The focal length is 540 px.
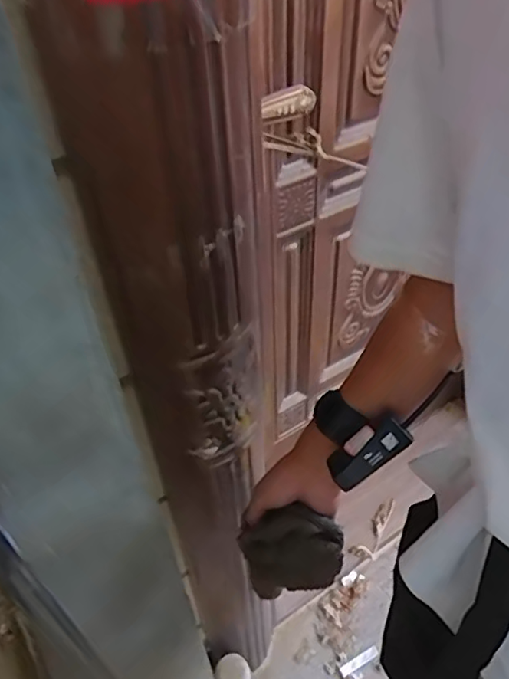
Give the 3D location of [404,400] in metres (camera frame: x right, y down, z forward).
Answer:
(0.127, 0.052, 0.458)

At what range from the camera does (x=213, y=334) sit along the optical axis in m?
0.47

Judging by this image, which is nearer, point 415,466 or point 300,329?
point 415,466

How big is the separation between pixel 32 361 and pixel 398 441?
28.8cm

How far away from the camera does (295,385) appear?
1107 millimetres

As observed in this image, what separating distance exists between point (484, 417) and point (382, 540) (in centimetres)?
113.7

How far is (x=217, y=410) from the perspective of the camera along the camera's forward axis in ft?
1.77

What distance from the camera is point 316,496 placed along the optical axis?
51.8 cm

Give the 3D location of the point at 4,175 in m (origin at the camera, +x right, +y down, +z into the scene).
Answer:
(-0.105, -0.069, 0.229)

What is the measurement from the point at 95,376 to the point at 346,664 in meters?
1.12

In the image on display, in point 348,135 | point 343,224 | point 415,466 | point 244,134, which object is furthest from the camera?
point 343,224

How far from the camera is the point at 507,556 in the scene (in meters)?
0.31

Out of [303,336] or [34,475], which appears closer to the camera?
[34,475]

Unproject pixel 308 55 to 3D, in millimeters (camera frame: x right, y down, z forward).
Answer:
(68, -356, 680)

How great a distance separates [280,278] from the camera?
888 mm

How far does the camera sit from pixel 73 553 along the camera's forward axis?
402mm

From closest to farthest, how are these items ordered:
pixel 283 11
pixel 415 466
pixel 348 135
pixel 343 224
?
pixel 415 466 < pixel 283 11 < pixel 348 135 < pixel 343 224

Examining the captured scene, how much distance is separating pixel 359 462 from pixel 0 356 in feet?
0.94

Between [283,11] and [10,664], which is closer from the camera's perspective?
[10,664]

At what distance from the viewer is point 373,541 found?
1317mm

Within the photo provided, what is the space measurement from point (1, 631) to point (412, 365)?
35.4 centimetres

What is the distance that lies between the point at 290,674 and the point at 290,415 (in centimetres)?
55.2

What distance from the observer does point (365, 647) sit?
1178mm
